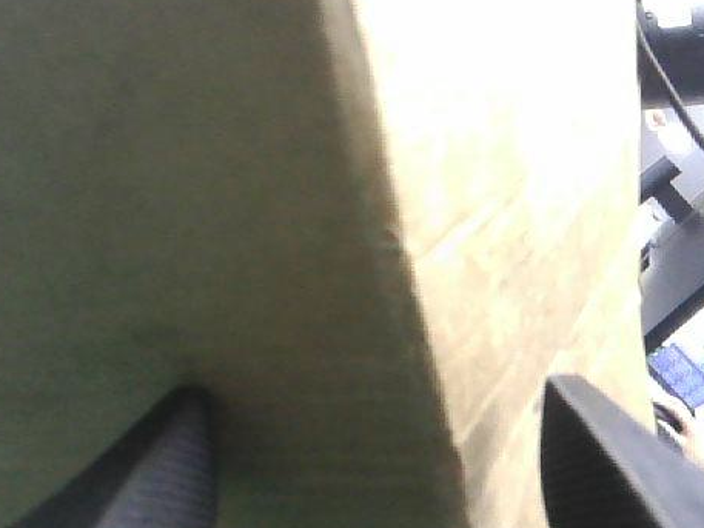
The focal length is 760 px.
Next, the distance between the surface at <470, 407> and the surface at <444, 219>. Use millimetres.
Roughly 31 millimetres in a straight line.

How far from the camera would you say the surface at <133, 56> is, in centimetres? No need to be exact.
9 centimetres or so.

